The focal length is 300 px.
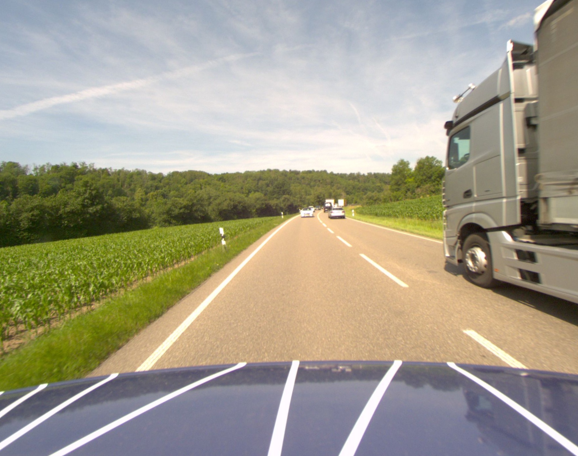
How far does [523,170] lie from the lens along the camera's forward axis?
4050 millimetres

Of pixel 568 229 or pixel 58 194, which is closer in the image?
pixel 568 229

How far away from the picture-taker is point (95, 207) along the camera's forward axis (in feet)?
208

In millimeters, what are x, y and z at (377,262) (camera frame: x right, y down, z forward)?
(2594, 991, 8826)

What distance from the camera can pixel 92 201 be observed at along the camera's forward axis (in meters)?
62.8

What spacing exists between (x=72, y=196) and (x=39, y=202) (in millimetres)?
5910

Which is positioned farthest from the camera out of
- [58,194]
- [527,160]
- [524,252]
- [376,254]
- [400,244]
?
[58,194]

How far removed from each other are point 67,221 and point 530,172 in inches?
2858

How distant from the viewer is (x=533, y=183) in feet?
12.9

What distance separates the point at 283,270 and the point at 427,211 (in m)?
20.7

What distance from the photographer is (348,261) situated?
9.08 metres

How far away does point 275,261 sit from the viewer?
31.6 ft

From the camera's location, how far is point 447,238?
12.9 meters

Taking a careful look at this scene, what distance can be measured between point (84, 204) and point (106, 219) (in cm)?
583

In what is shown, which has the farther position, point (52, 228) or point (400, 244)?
point (52, 228)

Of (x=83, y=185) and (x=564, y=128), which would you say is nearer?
(x=564, y=128)

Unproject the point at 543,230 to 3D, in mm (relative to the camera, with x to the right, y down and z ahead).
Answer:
(3288, 29, 3821)

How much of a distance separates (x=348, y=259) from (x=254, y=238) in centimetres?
714

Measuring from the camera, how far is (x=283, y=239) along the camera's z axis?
15695mm

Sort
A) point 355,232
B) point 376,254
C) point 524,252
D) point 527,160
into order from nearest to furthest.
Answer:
point 527,160, point 524,252, point 376,254, point 355,232

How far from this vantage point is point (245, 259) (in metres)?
10.1

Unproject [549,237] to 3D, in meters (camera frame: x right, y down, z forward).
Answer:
(3.24, 0.12, 3.69)

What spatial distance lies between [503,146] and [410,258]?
17.3ft
